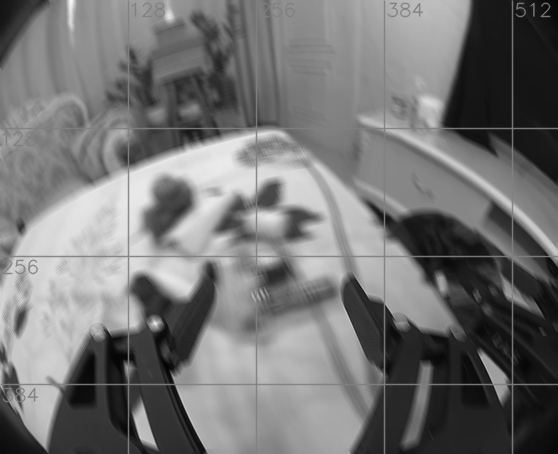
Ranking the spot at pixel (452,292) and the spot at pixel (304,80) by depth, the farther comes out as the spot at pixel (304,80).
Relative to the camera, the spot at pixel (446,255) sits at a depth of 0.329 m.
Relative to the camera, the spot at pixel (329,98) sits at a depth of 1.434 m.
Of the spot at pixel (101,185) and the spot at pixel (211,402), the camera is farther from the spot at pixel (101,185).
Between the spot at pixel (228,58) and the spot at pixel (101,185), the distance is 1.041 m.
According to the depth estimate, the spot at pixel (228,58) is 0.918 m from the camera.
